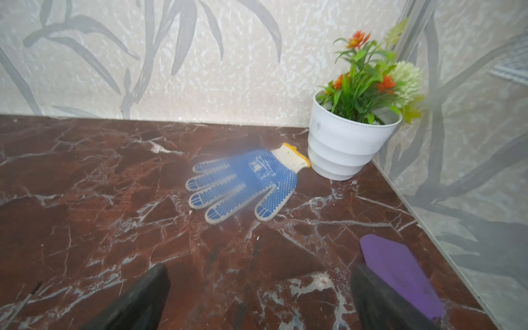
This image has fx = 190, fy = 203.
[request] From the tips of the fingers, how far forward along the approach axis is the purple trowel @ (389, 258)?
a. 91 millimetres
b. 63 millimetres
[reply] a
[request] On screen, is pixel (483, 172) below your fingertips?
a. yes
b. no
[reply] b
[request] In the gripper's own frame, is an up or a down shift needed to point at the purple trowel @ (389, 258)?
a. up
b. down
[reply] b
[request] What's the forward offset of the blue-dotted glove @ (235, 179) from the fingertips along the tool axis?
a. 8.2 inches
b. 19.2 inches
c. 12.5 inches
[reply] a
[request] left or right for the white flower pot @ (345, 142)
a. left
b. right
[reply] b
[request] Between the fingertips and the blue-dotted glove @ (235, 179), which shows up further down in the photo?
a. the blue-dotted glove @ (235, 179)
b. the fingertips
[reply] b
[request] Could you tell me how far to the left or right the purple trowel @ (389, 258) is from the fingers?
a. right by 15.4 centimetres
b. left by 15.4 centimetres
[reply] a
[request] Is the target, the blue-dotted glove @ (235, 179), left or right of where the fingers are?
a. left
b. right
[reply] a
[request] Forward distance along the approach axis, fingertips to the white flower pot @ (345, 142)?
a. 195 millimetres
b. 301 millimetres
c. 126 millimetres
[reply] a
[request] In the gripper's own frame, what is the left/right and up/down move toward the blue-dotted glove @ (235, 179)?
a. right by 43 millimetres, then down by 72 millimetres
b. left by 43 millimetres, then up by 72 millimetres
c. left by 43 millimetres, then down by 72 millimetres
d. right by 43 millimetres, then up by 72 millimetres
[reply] c
